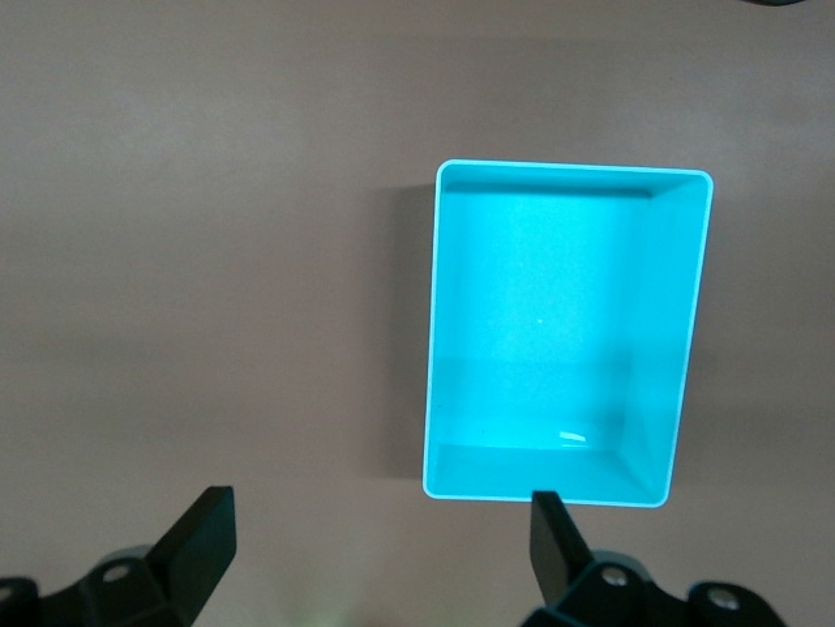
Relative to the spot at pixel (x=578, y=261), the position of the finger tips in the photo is lower.
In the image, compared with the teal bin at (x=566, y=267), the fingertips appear lower.
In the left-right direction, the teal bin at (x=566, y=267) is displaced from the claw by 170 mm to the right.
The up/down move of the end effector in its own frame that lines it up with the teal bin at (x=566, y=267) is 67 mm up.
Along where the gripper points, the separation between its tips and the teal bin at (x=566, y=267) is 384 mm.
